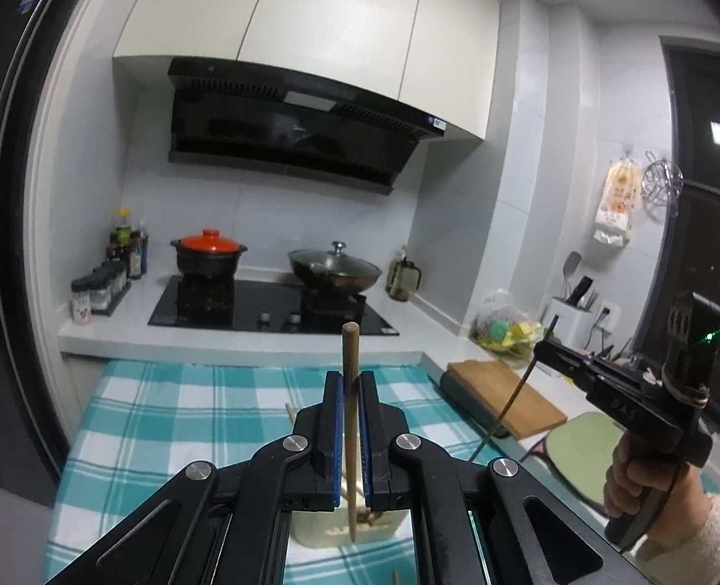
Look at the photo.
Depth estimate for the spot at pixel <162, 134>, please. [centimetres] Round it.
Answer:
That's 89 cm.
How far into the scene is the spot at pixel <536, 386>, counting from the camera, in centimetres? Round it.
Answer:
That's 82 cm.
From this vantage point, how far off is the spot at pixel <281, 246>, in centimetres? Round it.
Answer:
123 cm or so.
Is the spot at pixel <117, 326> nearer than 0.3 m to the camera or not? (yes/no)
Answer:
No.
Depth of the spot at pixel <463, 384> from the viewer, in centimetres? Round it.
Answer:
The spot at pixel <463, 384> sits about 74 cm away.
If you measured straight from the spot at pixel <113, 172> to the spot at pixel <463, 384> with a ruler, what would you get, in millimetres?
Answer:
Looks like 1267 mm.
